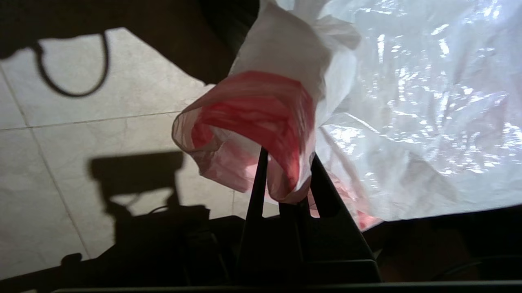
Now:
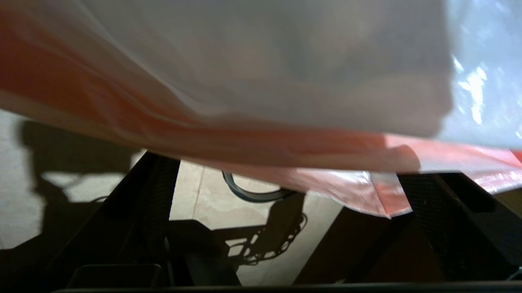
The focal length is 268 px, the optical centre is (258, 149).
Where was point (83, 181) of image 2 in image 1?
[140, 198]
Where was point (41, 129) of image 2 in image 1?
[104, 164]
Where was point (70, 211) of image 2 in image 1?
[134, 223]
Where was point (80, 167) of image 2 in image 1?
[135, 188]
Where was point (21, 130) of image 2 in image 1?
[90, 167]
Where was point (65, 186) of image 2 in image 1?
[127, 205]
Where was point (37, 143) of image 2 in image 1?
[103, 175]
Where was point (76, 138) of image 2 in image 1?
[130, 166]
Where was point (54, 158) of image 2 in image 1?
[116, 184]
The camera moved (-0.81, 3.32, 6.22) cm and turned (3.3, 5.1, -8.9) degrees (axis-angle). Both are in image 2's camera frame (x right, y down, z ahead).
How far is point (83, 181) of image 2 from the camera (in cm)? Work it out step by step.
Match in image 1: (140, 198)
Lens distortion: small
Without the rotation = (140, 198) rotated by (-3.3, -5.1, 8.9) degrees = (101, 195)
Parallax in x = 101 - 83 = 18 px
Pixels from centre = 101 - 258 = -157 px
Depth = (focal length · move right - pixels from centre · move ahead) / parallax = (268 · (-0.81) - (-157) · 6.22) / 18 = (-217.08 - (-976.54)) / 18 = 759.46 / 18 = 42.2 cm
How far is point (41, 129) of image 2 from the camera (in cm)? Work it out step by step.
Match in image 1: (104, 164)
Lens distortion: small
Without the rotation = (104, 164) rotated by (-3.3, -5.1, 8.9) degrees = (68, 153)
Parallax in x = 68 - 41 = 27 px
Pixels from centre = 68 - 258 = -190 px
Depth = (focal length · move right - pixels from centre · move ahead) / parallax = (268 · (-0.81) - (-190) · 6.22) / 27 = (-217.08 - (-1181.8)) / 27 = 964.72 / 27 = 35.7 cm
